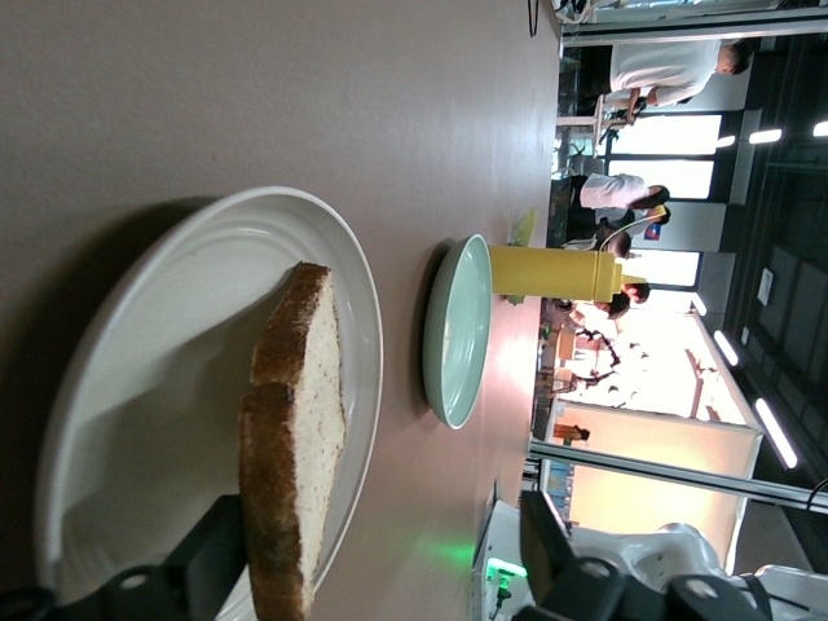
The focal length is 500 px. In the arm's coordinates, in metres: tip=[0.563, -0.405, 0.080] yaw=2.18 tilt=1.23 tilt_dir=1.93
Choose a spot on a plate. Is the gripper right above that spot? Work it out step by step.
Plate: at (168, 390)
Going straight down, the gripper lands at: (321, 489)
Offset right in the picture ~ -0.004 m
Offset up in the picture ~ 0.032 m
Picture right, in the arm's axes = (cos(yaw), sin(yaw)) = (cos(2.18), sin(2.18)) = (-0.572, 0.820)
Picture up, in the arm's axes = (-sin(yaw), cos(yaw)) = (-0.820, -0.572)
Move = offset right * picture right + offset up * picture up = -0.004 * (-0.572, 0.820) + 0.032 * (-0.820, -0.572) = (-0.024, -0.022) m
Goal = tip + move = (0.563, -0.405) + (-0.024, -0.022) = (0.539, -0.427) m
Length of the move = sqrt((-0.024)**2 + (-0.022)**2) = 0.033 m
Lined up (within 0.02 m)? 0.033 >= 0.02, so no
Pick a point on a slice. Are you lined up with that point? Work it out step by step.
Slice: at (290, 439)
Going straight down, the gripper lands at: (321, 489)
Offset right in the picture ~ -0.024 m
Offset up in the picture ~ 0.037 m
Picture right, in the arm's axes = (cos(yaw), sin(yaw)) = (cos(2.18), sin(2.18)) = (-0.572, 0.820)
Picture up, in the arm's axes = (-sin(yaw), cos(yaw)) = (-0.820, -0.572)
Move = offset right * picture right + offset up * picture up = -0.024 * (-0.572, 0.820) + 0.037 * (-0.820, -0.572) = (-0.017, -0.041) m
Goal = tip + move = (0.563, -0.405) + (-0.017, -0.041) = (0.546, -0.446) m
Length of the move = sqrt((-0.017)**2 + (-0.041)**2) = 0.044 m
Lined up (within 0.02 m)? 0.044 >= 0.02, so no
